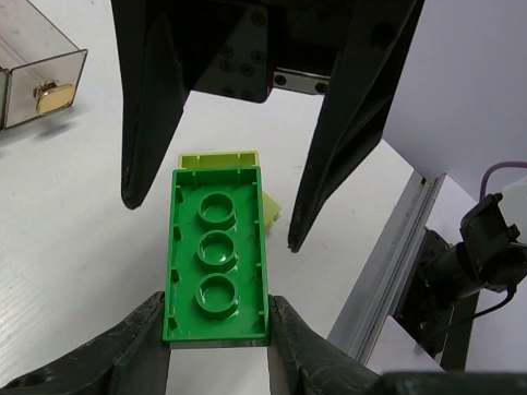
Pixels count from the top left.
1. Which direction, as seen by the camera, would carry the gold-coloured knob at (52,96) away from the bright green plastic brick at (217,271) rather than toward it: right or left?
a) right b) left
b
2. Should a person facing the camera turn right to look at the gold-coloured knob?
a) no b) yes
b
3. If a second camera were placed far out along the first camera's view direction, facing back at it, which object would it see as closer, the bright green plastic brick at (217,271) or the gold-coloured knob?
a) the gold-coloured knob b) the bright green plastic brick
a
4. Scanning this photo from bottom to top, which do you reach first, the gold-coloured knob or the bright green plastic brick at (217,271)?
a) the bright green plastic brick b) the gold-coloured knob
a
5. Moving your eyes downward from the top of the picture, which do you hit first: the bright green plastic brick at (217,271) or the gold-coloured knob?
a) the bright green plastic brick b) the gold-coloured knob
b
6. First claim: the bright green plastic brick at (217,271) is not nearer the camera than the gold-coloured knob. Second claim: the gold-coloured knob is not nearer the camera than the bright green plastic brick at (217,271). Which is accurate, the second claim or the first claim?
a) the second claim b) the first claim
a
